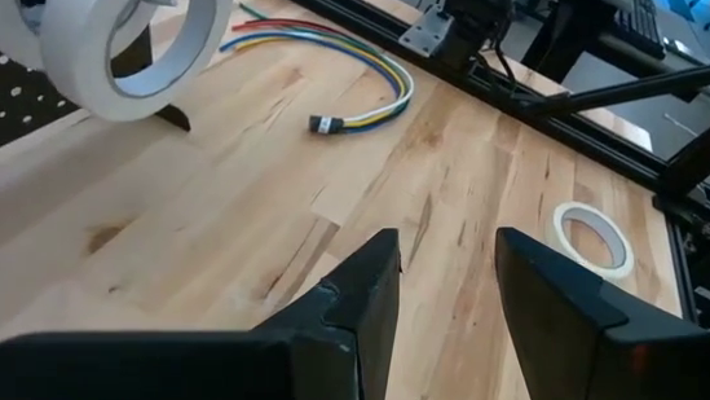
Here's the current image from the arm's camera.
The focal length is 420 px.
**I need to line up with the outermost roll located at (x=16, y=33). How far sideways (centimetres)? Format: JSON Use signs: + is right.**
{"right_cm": -20.6}

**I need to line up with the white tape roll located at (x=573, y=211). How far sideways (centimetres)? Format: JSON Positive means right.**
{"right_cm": 17.7}

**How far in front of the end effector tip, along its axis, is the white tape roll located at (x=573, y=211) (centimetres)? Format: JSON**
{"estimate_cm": 35.1}

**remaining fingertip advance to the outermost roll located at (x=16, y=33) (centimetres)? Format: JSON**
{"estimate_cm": 12.0}

